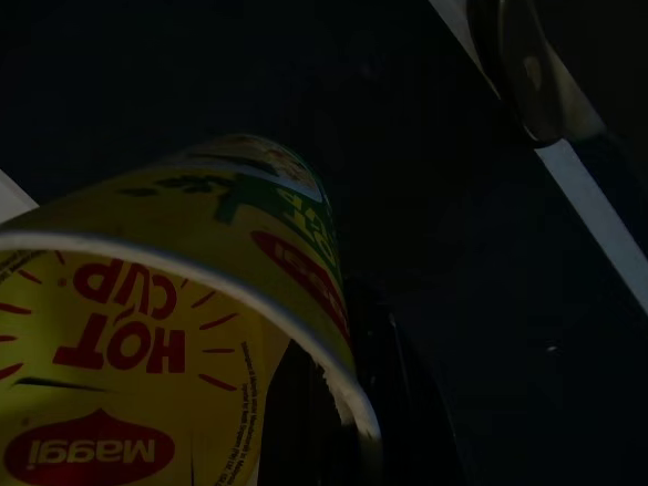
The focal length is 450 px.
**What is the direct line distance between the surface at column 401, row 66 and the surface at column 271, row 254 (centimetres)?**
46.6 cm

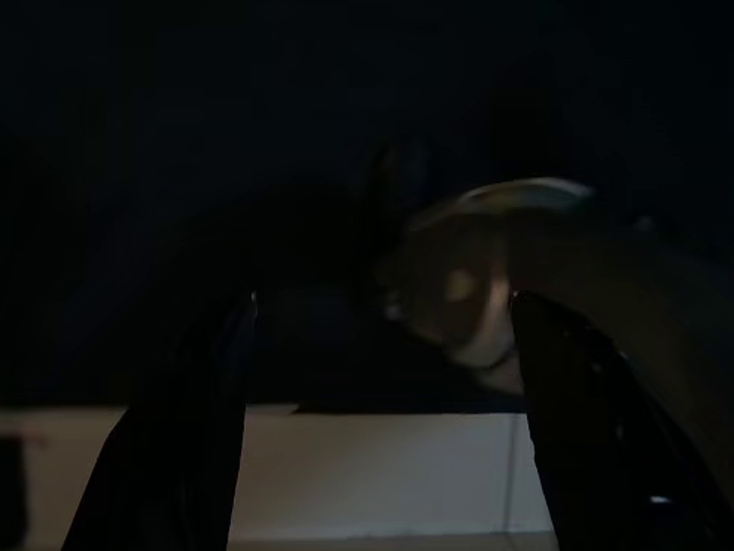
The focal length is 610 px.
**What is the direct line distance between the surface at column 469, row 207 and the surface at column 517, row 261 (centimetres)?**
4.8 cm

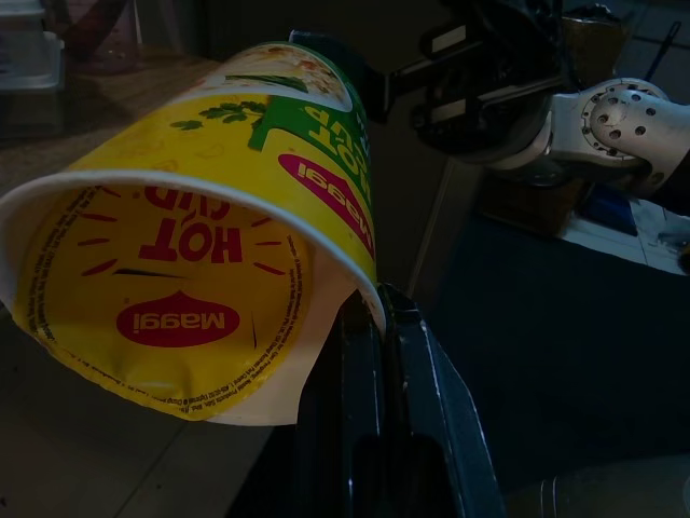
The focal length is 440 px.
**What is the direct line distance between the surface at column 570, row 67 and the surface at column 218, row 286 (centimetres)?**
18.0 cm

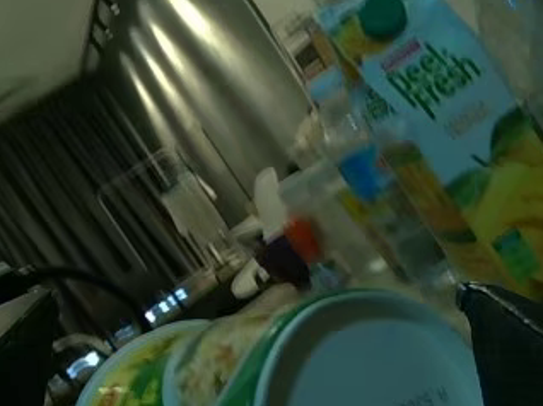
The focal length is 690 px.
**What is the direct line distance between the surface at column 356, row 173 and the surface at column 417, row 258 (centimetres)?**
8.0 cm

